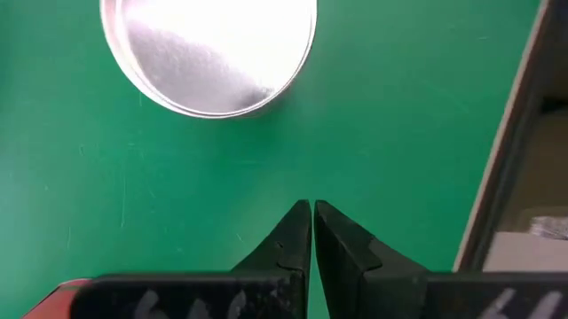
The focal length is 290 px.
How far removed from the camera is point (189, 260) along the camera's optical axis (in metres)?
0.217

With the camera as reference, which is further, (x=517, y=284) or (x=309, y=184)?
(x=309, y=184)

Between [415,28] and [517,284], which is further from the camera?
[415,28]

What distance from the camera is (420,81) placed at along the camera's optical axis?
0.200 m

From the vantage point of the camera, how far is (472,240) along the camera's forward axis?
0.222 meters

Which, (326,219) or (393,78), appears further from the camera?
(393,78)

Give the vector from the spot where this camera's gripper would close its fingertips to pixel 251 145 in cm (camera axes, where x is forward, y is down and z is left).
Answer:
(9.3, -3.1, 3.5)

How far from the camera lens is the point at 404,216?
8.64 inches

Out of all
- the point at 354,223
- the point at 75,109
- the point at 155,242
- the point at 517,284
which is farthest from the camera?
the point at 155,242

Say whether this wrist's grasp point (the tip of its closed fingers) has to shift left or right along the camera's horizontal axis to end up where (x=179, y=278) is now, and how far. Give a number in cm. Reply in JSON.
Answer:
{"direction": "left", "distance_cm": 2.3}

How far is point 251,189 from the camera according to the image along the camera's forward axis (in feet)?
0.686

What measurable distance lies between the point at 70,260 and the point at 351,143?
0.737 feet

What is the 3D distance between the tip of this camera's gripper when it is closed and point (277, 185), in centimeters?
10.1

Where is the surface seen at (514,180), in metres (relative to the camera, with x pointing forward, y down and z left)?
(0.212, 0.013, -0.170)

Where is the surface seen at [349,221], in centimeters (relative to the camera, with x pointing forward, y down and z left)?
(8.5, 1.8, -1.8)

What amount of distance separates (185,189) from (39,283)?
0.135 meters

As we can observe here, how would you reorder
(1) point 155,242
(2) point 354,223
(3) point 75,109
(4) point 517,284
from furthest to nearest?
(1) point 155,242, (3) point 75,109, (2) point 354,223, (4) point 517,284

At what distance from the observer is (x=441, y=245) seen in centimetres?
22.5

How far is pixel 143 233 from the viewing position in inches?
8.32

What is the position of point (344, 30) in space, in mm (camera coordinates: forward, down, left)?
(191, -88, -39)

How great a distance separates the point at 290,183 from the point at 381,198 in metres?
0.069

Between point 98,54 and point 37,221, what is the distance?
12.8cm

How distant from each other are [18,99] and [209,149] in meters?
0.128

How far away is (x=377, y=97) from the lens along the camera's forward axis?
0.660 feet

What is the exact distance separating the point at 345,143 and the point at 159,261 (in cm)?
16.5

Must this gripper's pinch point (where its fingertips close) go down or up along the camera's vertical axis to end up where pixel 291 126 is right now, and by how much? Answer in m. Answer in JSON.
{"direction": "up", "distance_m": 0.044}

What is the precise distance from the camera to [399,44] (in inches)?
7.67
